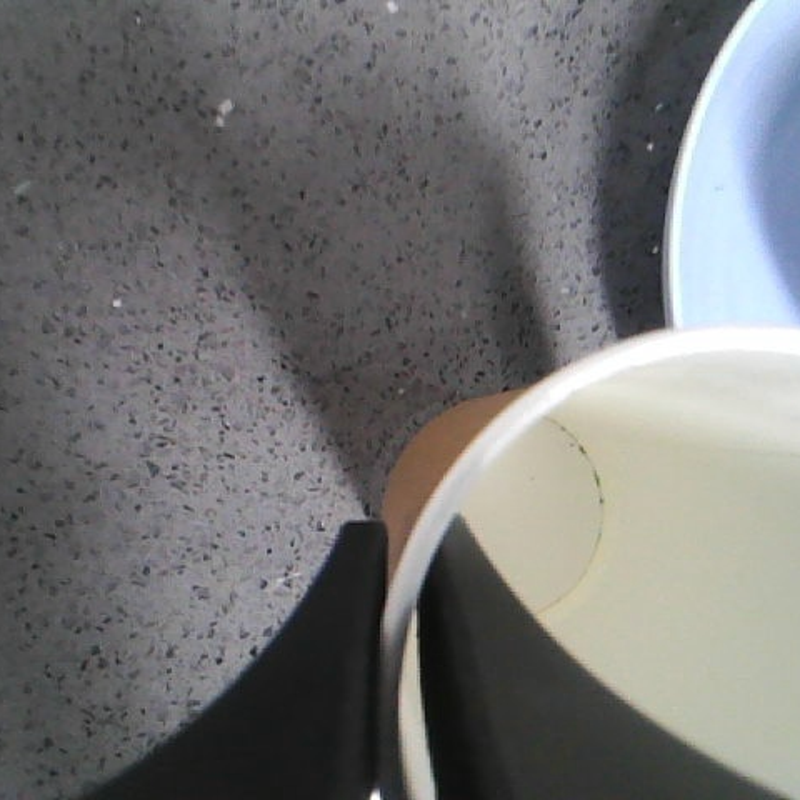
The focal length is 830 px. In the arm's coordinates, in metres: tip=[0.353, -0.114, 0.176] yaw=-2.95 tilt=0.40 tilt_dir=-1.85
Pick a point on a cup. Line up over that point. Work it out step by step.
Cup: pixel (710, 509)
Spot straight below the gripper: (318, 466)
Offset right in the picture ≈ 0.069 m
Offset up in the picture ≈ 0.002 m
Picture right, in the arm's axes = (cos(yaw), sin(yaw)) = (cos(-2.95), sin(-2.95)) = (-0.982, -0.190)
Picture up, in the arm's axes = (-sin(yaw), cos(yaw)) = (0.190, -0.982)
Move = offset right · picture right + offset up · picture up = 0.069 · (-0.982, -0.190) + 0.002 · (0.190, -0.982) = (-0.067, -0.015) m
New position = tip + move = (0.353, -0.114) + (-0.067, -0.015) = (0.286, -0.129) m
Distance to move = √((-0.067)² + (-0.015)²) = 0.069 m
Lined up to begin with (within 0.02 m)? 0.069 ≥ 0.02, so no
